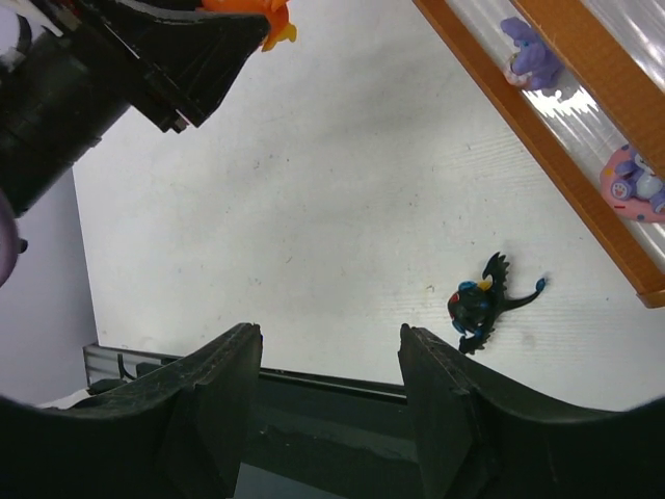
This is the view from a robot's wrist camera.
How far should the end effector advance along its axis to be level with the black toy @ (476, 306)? Around 10.1cm.
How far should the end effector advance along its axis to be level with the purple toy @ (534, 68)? Around 20.5cm.
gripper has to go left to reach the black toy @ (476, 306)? No.
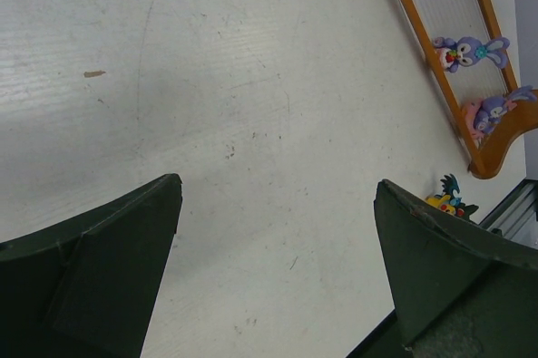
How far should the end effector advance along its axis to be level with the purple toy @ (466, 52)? Around 28.5cm.
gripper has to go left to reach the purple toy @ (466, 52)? No.
